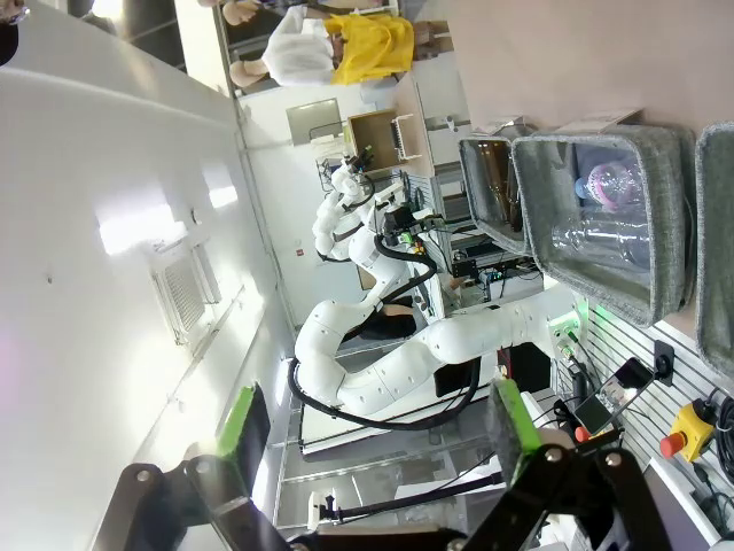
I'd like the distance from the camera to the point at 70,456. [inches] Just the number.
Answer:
54.1
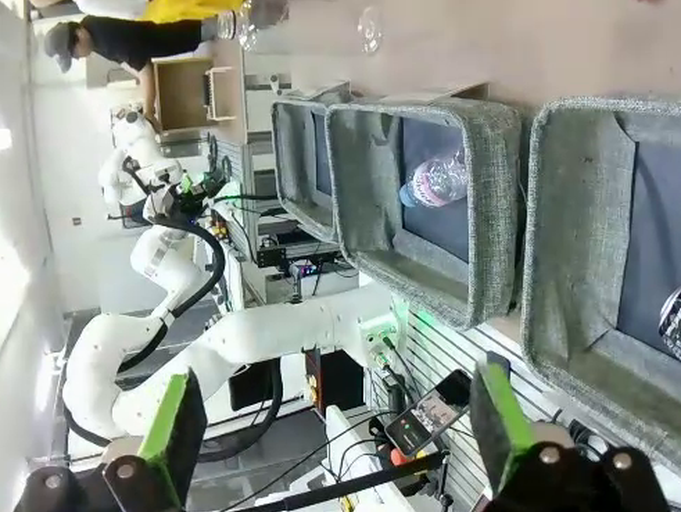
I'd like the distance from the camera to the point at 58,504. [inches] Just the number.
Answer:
3.2
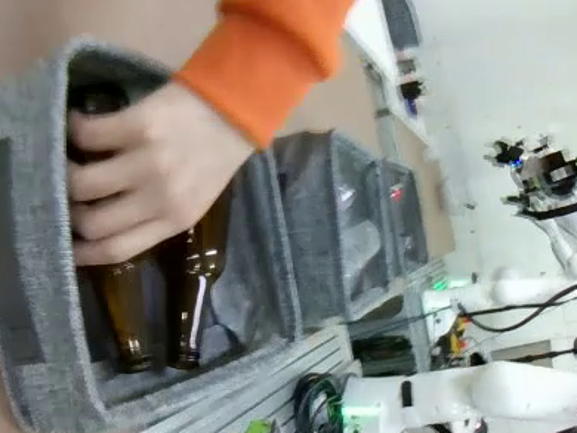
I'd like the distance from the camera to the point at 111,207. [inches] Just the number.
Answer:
12.0
